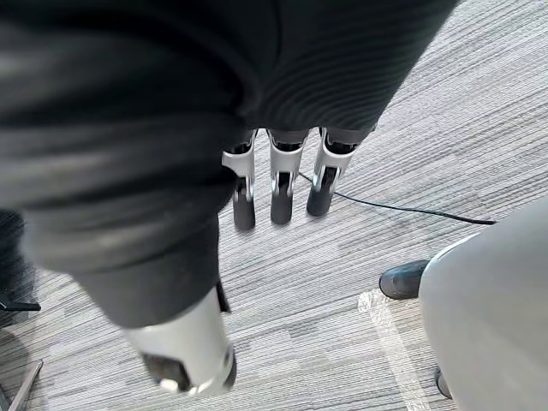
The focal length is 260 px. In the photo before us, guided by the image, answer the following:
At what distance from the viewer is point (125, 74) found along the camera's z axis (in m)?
0.04

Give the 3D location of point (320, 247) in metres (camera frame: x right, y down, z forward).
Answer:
(0.123, 0.073, 0.590)

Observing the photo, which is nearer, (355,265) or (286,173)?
(286,173)

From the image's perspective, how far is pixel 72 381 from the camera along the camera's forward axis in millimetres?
887

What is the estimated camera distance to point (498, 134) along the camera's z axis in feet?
1.59

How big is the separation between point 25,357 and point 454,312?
1.47 meters

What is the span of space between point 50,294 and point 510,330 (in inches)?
51.44

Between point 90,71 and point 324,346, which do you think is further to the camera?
point 324,346

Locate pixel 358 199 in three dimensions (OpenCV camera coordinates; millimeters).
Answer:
(201, -38, 568)

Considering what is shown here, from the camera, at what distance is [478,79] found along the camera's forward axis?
50.5 cm

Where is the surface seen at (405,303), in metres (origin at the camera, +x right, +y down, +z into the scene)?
(0.275, 0.173, 0.513)

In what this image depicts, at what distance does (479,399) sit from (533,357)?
1.85 inches

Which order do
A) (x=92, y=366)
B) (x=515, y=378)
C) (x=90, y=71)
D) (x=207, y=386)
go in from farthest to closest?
(x=92, y=366) → (x=515, y=378) → (x=207, y=386) → (x=90, y=71)

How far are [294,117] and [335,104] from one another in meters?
0.01

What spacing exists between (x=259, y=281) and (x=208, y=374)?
578 millimetres

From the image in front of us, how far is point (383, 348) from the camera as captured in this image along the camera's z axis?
520 mm

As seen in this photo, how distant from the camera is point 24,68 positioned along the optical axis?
0.104 feet

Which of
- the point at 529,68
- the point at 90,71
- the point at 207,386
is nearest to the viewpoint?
the point at 90,71

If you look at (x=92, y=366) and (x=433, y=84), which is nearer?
(x=433, y=84)

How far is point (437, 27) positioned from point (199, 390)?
10.9 cm

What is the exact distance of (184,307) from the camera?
6.3cm

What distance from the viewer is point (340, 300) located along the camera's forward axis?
56.2cm

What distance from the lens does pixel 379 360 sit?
52.0 cm
